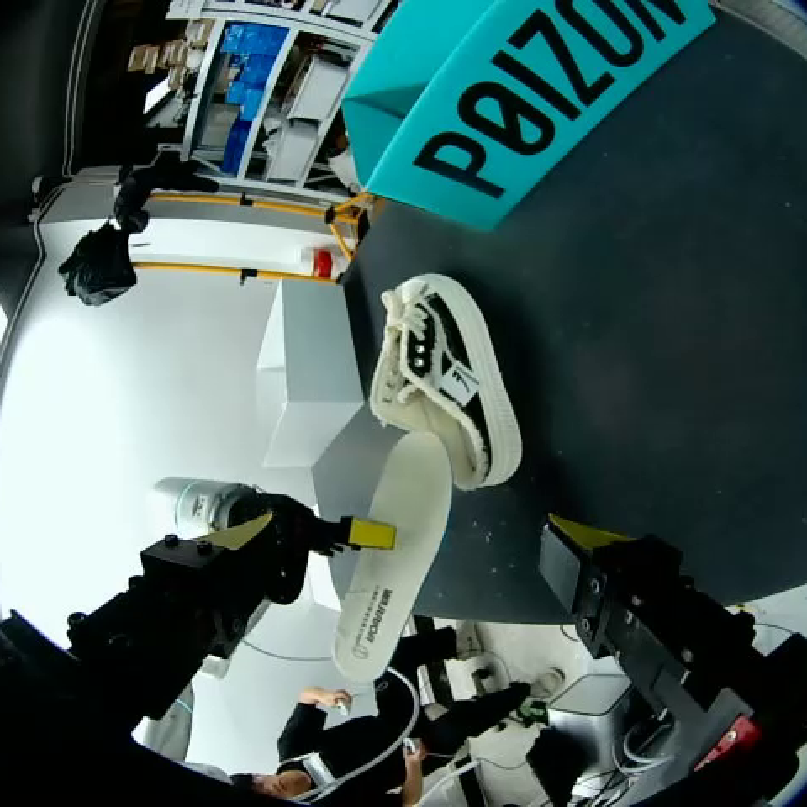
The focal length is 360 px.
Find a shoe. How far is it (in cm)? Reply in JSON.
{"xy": [436, 382], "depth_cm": 32.1}
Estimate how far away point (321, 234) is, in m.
2.187
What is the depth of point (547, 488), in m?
0.300
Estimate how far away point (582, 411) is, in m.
0.272
